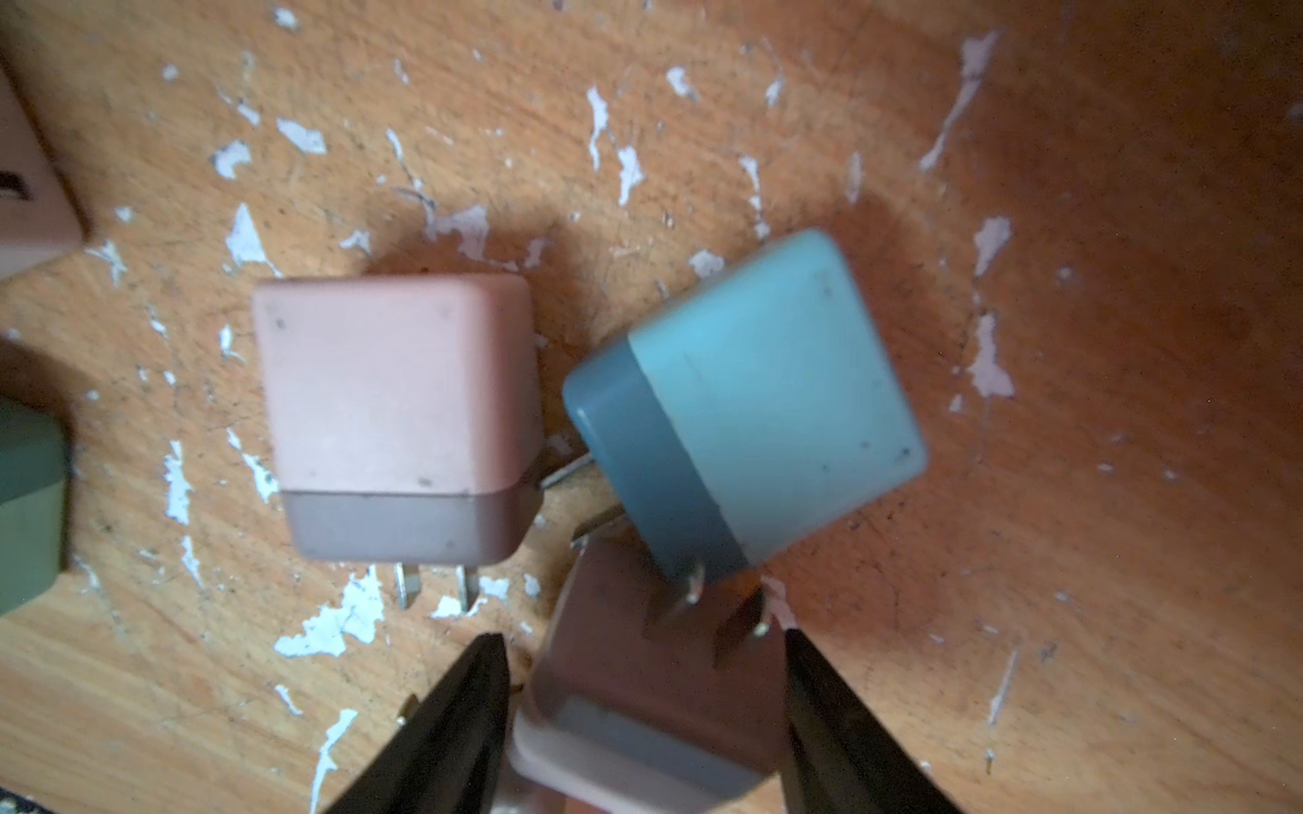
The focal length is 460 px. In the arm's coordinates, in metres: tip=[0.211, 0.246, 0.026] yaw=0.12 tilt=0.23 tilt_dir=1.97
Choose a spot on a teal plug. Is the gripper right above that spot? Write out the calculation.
Teal plug: pixel (769, 394)
Going straight down, the gripper lands at: (644, 608)
Offset right in the picture ≈ 0.020 m
Offset up in the picture ≈ 0.056 m
Picture right, in the arm's axes = (cos(yaw), sin(yaw)) = (cos(0.12), sin(0.12)) = (0.993, 0.120)
Picture up, in the arm's axes = (-sin(yaw), cos(yaw)) = (-0.120, 0.993)
Move = offset right × picture right + offset up × picture up = 0.020 × (0.993, 0.120) + 0.056 × (-0.120, 0.993) = (0.013, 0.058) m
New position = tip + move = (0.211, 0.246) + (0.013, 0.058) = (0.224, 0.304) m
Length of the move = √(0.013² + 0.058²) = 0.059 m
Lined up (within 0.02 m)? 0.059 ≥ 0.02, so no
